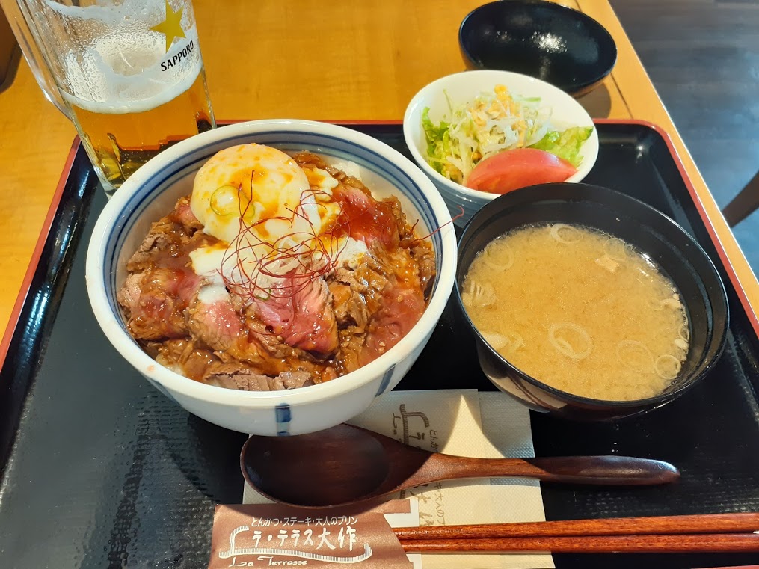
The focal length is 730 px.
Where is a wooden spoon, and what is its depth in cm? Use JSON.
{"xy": [407, 466], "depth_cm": 30.9}
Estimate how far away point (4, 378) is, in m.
0.327
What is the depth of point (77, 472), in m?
0.310
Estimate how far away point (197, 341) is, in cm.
29.7
